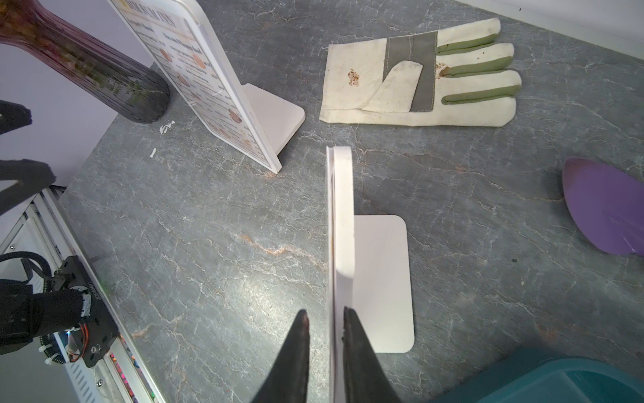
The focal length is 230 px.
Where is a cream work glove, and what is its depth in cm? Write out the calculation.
Position in the image: (430, 79)
Edges: (420, 33), (420, 125)
Size in the image = 125 - 33 = 92 px
Actual size ≈ 13.5 cm
Depth = focal length · actual size / size in the image = 230 · 13.5 / 92 = 33.8 cm
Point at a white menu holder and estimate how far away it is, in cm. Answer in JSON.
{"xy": [256, 121], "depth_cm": 26.1}
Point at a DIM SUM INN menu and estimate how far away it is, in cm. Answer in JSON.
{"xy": [164, 31], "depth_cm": 21.3}
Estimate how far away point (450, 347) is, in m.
0.25
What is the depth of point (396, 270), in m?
0.28
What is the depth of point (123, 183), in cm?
45.2
